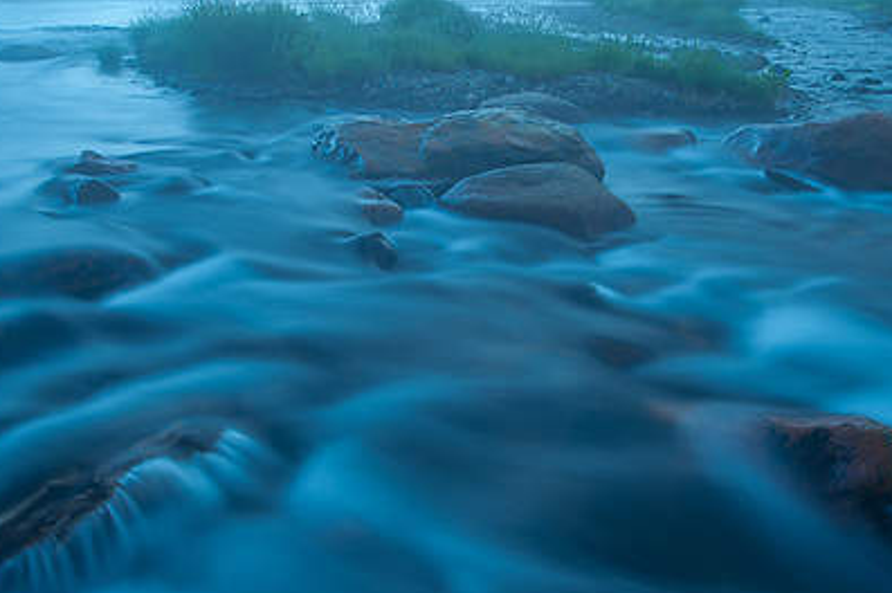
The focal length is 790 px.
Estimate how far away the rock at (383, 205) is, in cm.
593.0
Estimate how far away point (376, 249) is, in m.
5.211
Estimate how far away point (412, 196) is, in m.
6.170
